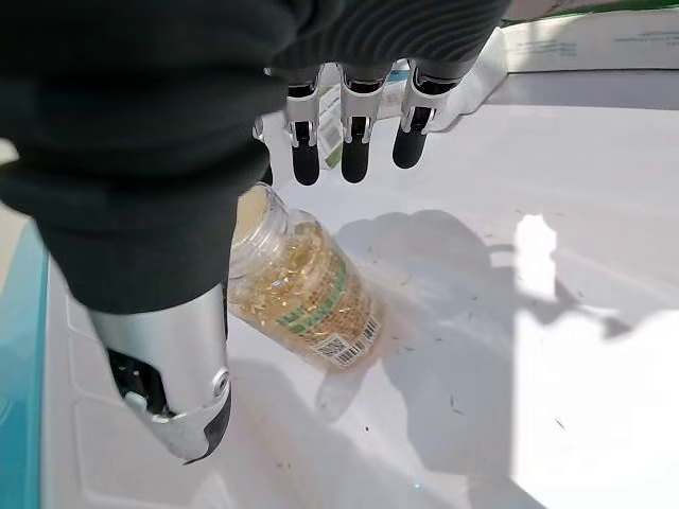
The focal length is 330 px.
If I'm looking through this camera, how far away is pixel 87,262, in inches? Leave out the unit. 2.1
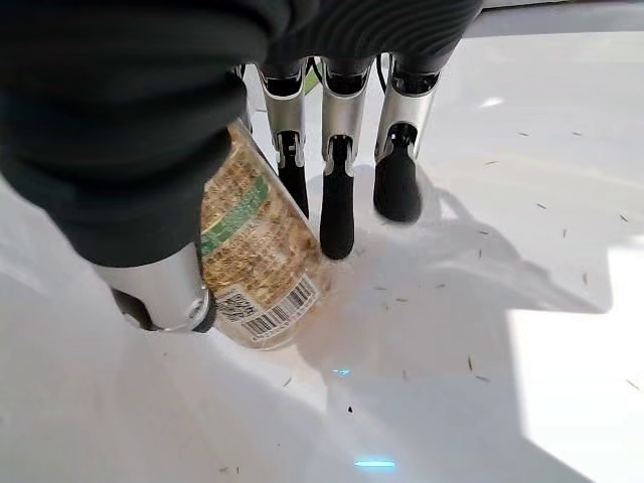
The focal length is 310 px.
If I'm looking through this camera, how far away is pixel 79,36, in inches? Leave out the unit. 1.6
